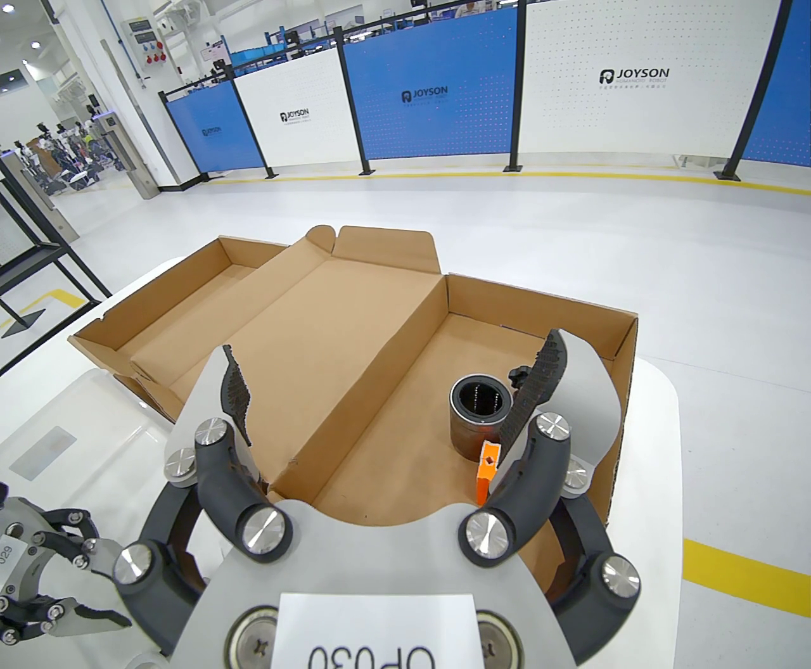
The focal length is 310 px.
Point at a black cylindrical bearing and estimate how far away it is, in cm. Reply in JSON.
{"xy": [477, 419], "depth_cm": 24.1}
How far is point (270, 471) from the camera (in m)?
0.252
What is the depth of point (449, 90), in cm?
224.6
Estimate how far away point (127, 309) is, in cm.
52.7
